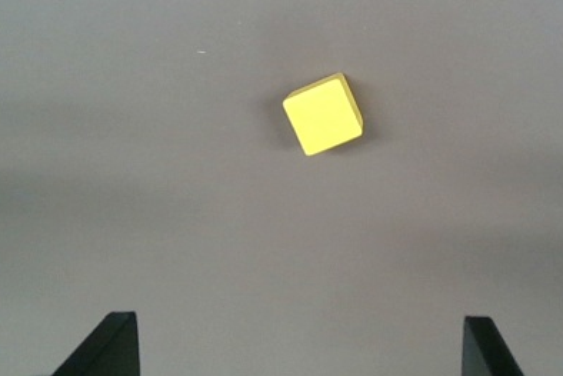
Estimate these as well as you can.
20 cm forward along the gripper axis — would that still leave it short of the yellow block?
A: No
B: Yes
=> B
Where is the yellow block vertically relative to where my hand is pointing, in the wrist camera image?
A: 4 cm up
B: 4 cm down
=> A
